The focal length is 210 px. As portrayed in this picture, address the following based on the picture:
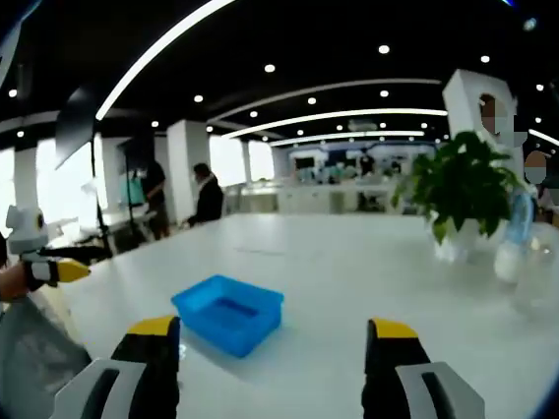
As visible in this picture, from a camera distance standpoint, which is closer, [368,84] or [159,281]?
[159,281]

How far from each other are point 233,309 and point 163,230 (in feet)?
8.306

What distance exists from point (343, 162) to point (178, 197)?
3871mm

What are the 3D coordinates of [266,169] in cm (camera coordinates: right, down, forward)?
(-31.9, -96.9, 499.5)

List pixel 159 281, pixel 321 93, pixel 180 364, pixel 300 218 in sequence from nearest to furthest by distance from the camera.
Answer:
pixel 180 364, pixel 159 281, pixel 300 218, pixel 321 93

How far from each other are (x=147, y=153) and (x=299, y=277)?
1893 millimetres

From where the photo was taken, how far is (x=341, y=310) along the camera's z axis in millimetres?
331

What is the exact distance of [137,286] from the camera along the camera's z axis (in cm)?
43.0

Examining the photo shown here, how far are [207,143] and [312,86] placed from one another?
2371 mm

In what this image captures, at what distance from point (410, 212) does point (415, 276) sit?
1.911 meters

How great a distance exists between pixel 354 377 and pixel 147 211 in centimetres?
251.7

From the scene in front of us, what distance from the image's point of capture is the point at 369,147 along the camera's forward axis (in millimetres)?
4603

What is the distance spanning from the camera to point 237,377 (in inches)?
7.81

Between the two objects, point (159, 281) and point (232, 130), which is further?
point (232, 130)

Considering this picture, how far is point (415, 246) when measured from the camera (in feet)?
1.823

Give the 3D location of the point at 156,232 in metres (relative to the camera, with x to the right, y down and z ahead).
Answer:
(-1.552, 0.283, 2.308)

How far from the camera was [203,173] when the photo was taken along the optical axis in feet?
6.272

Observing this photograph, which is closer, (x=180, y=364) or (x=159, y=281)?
(x=180, y=364)

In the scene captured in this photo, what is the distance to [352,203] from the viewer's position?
13.819ft

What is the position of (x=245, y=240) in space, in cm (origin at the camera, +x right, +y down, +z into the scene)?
(-13.3, 12.2, 80.4)

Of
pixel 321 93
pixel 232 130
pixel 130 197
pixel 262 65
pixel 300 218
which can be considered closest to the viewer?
pixel 300 218

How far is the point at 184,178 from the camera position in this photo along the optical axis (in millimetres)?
3665

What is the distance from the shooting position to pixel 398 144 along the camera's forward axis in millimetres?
4352
